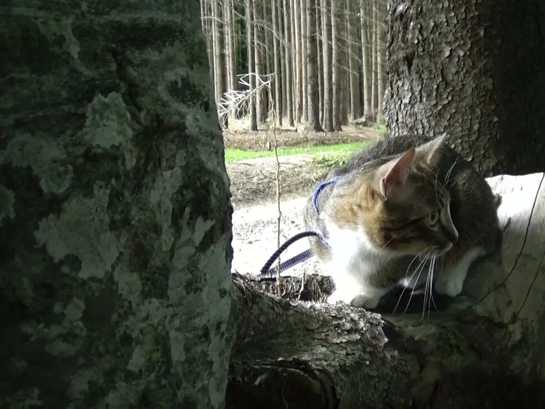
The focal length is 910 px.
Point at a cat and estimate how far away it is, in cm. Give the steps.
Position in the image: (401, 220)
Endpoints: (311, 246), (498, 196)
Apparent size = √((498 - 311)² + (246 - 196)²) = 194 px
True size ≈ 29.0 cm
Depth = focal length · true size / apparent size = 910 · 29.0 / 194 = 136.0 cm
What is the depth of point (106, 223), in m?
0.929
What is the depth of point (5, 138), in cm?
90.3
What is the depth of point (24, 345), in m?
0.912
